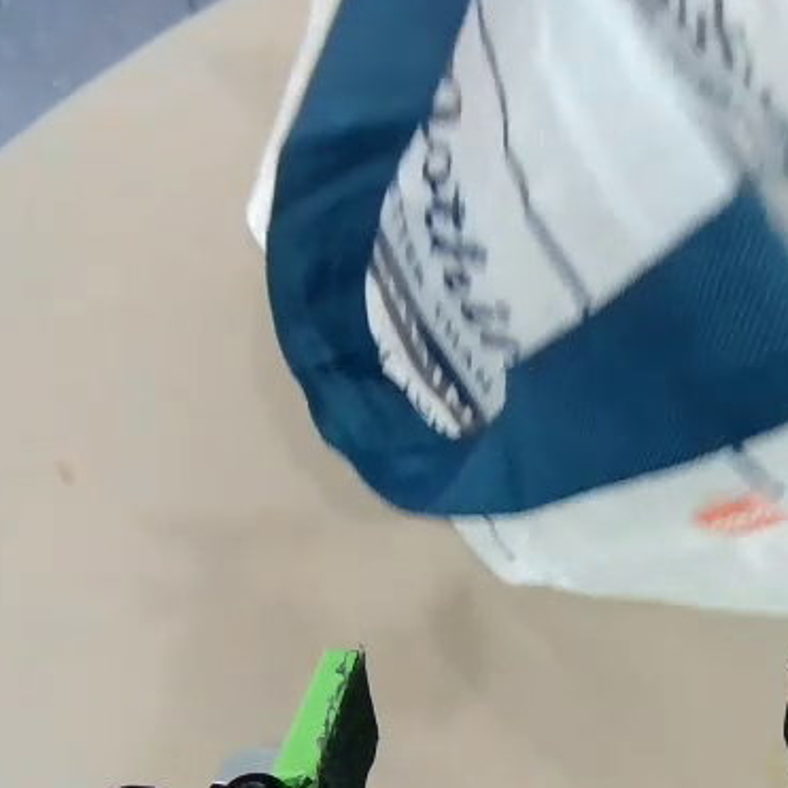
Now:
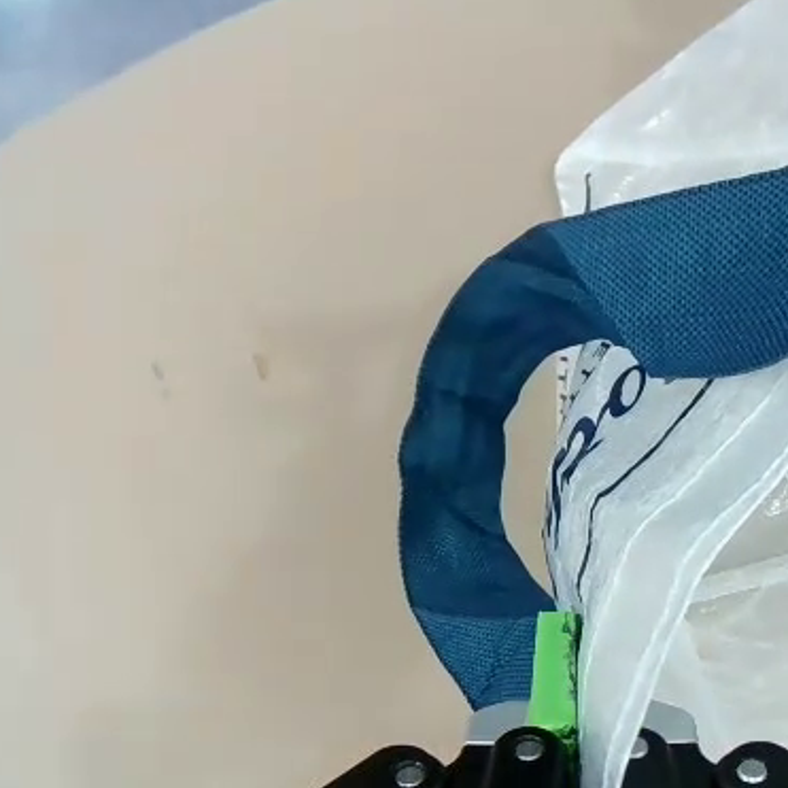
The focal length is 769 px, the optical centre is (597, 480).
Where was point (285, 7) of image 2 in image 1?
[23, 148]
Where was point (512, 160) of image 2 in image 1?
[239, 220]
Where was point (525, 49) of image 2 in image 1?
[230, 122]
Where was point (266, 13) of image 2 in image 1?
[8, 158]
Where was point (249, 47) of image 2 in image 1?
out of view
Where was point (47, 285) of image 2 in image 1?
out of view
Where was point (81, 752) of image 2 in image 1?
out of view
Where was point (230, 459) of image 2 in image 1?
[62, 565]
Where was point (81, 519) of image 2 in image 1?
out of view
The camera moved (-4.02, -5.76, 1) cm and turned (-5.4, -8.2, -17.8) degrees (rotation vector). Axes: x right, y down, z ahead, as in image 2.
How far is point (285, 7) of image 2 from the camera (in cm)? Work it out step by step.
In image 1: (23, 148)
Lens distortion: too large to triangulate
Estimated depth ~ 32.9 cm
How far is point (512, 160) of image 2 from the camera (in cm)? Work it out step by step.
In image 1: (239, 220)
Lens distortion: too large to triangulate
Estimated depth ~ 35.5 cm
